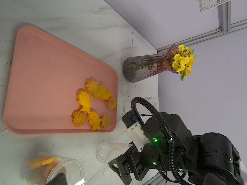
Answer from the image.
To be in line with the small orange-yellow cookies @ x=84, y=99, the fingertips should slide 14.9 centimeters to the left.
Measured along the approach axis, the fingertips are short of the small orange-yellow cookies @ x=84, y=99 by 29.1 centimeters.
